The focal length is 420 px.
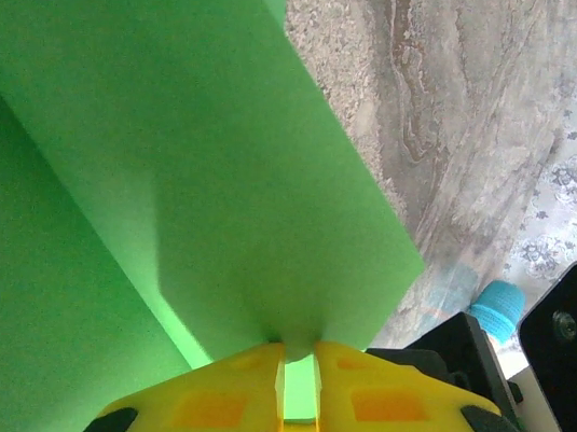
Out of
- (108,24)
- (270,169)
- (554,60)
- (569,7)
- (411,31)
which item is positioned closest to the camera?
(108,24)

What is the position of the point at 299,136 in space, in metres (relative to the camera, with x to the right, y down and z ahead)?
(0.002, -0.015, 0.081)

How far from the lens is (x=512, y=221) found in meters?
0.47

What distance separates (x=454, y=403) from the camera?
0.208 ft

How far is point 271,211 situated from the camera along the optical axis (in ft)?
0.27

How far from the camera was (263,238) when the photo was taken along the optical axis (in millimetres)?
82

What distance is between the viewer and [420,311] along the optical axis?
0.29 meters

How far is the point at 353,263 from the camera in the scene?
0.10 metres

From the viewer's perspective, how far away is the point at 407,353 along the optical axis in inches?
5.87

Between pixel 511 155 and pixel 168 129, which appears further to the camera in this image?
pixel 511 155

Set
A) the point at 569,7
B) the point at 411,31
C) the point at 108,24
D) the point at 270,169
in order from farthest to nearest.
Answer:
the point at 569,7 → the point at 411,31 → the point at 270,169 → the point at 108,24

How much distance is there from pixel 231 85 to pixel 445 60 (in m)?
0.13

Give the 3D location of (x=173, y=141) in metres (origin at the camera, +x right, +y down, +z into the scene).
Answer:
(-0.019, -0.012, 0.068)

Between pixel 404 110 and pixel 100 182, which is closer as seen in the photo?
pixel 100 182

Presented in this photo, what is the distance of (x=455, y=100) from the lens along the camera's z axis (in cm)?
19.6

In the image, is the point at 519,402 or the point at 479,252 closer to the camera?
the point at 519,402

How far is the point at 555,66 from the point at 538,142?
92 millimetres

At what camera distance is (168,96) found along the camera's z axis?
6.5 cm

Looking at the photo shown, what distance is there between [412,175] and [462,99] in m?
0.05

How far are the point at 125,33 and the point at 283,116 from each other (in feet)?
0.10

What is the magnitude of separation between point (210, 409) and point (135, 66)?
55mm

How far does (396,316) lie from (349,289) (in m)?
0.16

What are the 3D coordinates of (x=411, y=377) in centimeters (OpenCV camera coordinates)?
(2.1, 2.7, 7.2)
